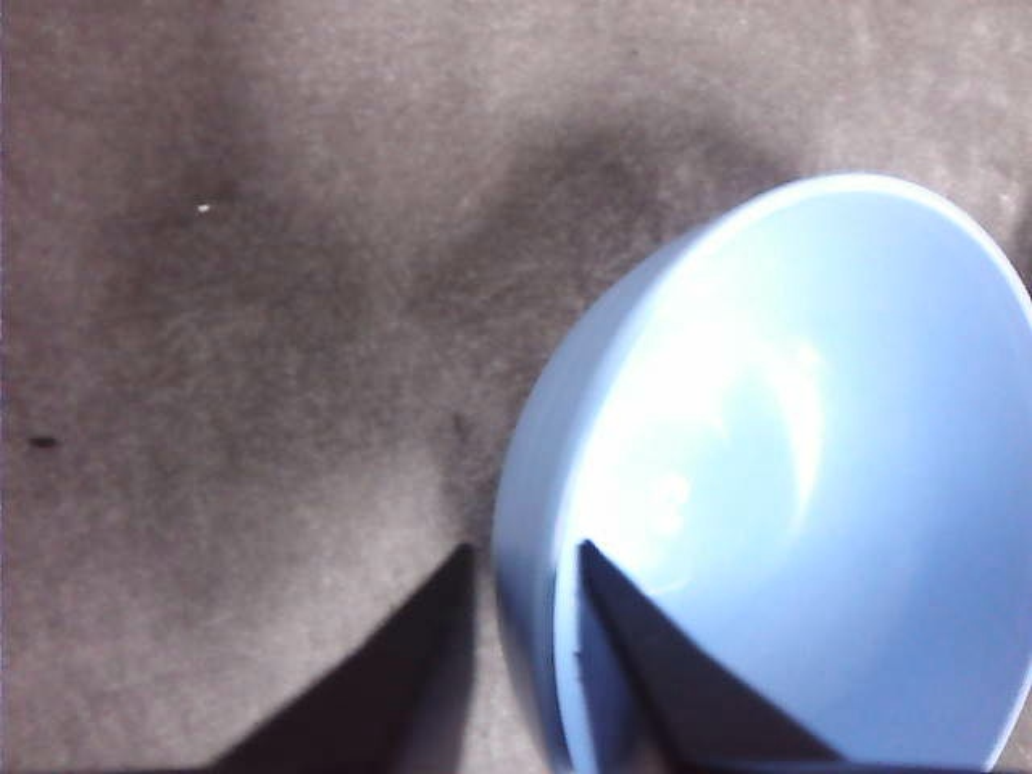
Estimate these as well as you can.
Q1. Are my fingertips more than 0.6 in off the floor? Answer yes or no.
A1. Yes

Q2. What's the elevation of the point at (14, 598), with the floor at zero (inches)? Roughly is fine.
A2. Approximately 0 in

